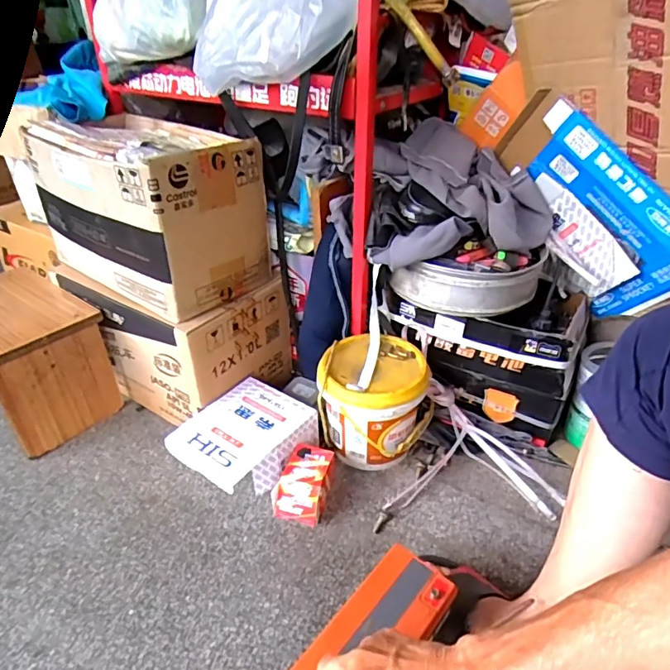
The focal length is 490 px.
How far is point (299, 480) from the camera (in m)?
0.734
